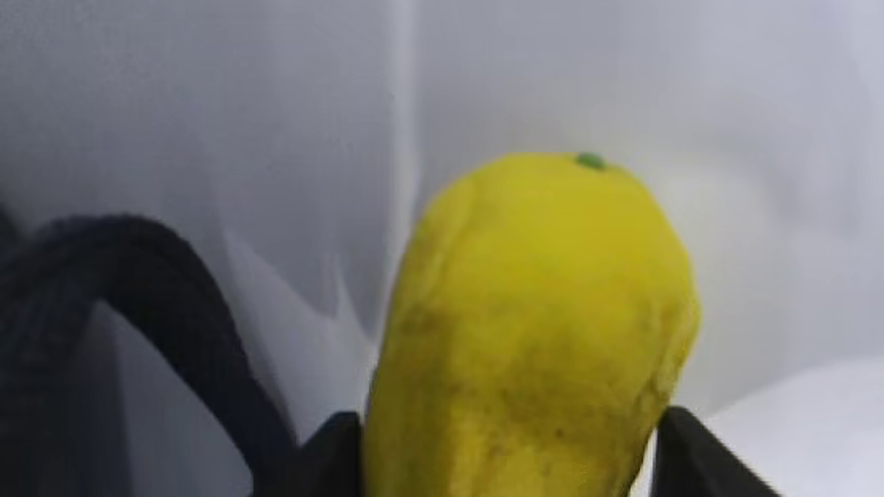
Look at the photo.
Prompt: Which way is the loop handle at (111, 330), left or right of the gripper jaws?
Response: left

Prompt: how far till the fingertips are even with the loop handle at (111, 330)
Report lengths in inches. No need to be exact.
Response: ~2 inches

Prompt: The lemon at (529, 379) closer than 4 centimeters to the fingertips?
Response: yes

